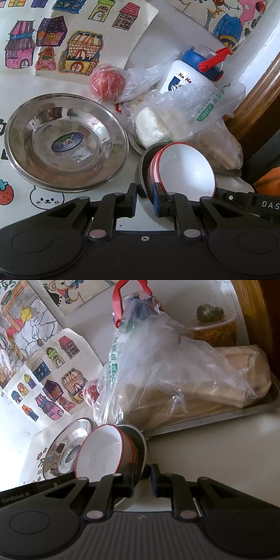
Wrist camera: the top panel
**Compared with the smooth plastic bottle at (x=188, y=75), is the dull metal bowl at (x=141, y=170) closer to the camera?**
yes

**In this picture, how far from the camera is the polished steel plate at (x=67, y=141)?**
0.208 metres

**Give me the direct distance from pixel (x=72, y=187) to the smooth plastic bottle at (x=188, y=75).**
0.285 metres

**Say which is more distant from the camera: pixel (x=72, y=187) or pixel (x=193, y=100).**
pixel (x=193, y=100)

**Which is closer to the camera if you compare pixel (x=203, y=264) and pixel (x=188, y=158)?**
pixel (x=203, y=264)

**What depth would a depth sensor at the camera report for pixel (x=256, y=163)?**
0.549 metres

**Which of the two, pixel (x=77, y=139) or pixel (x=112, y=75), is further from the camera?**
pixel (x=112, y=75)

